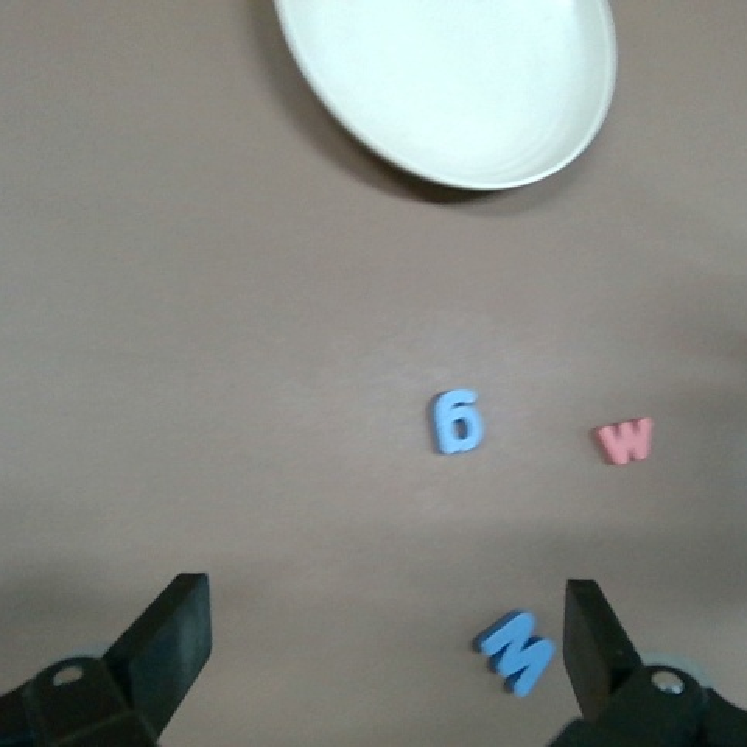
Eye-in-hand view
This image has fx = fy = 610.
I need to move sideways to line up with the plate located at [478, 94], and the move is 4 cm to the right.
In the plane at right angles to the fingers, the tool must move to align with the small blue letter located at [458, 427] by 3 cm to the right and 2 cm up.
In the gripper's own frame, the plate located at [478, 94]'s up/down displacement from the approach line is 21 cm up.
